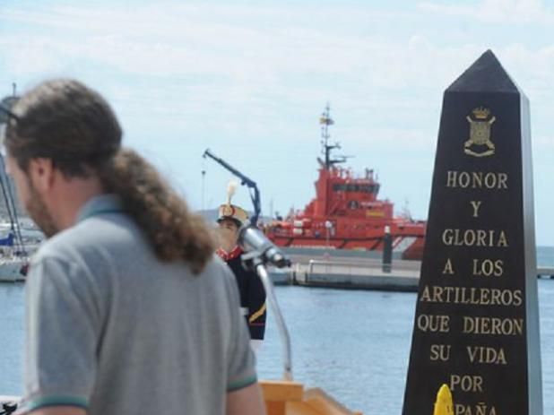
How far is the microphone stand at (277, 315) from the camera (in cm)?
349.4
